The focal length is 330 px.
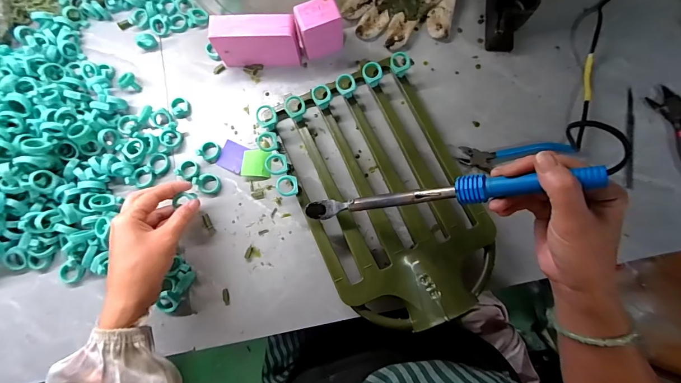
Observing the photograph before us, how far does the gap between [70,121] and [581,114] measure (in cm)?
68.5

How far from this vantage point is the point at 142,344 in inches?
12.47

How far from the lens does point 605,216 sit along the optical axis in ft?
0.849

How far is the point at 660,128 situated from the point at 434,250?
37.1cm

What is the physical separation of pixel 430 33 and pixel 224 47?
290mm

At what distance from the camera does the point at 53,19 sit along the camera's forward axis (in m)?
0.487

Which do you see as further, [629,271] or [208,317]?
[629,271]

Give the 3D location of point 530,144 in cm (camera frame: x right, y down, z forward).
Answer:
(25.1, -6.3, 44.1)

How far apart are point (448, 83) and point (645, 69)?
29.0cm

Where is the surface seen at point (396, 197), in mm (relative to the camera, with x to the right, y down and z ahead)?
(57, 7, 343)

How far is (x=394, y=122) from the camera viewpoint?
1.489 ft

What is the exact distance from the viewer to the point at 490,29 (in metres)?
0.465

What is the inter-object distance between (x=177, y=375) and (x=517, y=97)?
53.5cm

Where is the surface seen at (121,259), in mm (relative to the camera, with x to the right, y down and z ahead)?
(-217, 67, 330)

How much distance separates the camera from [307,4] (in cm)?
42.3

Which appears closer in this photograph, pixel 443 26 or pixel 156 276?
pixel 156 276

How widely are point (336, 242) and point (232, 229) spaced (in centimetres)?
14.0

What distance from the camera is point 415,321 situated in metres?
0.372

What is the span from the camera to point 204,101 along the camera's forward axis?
0.477 metres

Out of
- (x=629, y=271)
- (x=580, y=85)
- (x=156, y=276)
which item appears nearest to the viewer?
(x=156, y=276)

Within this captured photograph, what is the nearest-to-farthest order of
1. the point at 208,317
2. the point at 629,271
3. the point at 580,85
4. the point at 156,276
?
1. the point at 156,276
2. the point at 208,317
3. the point at 580,85
4. the point at 629,271

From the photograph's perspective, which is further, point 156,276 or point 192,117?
point 192,117

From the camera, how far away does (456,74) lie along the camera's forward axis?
1.563 ft
